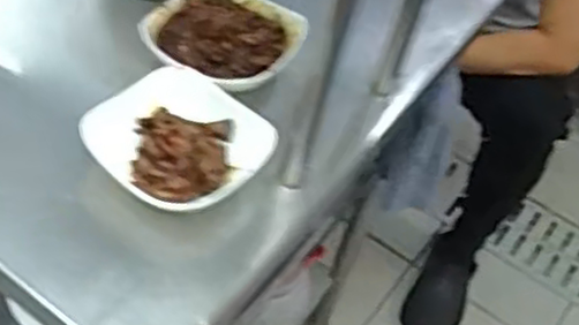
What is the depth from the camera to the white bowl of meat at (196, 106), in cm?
78.7
